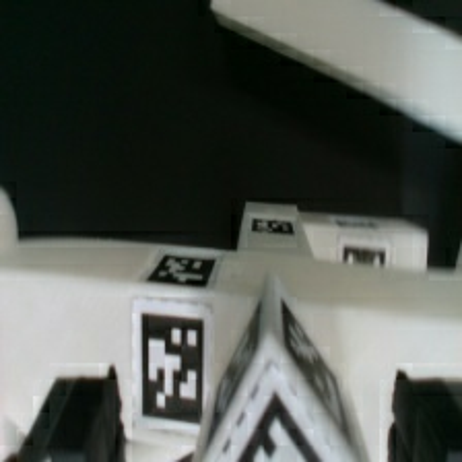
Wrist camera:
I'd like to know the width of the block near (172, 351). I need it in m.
I'd say 0.024m.
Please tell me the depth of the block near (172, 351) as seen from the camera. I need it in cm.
Depth: 10.2cm.
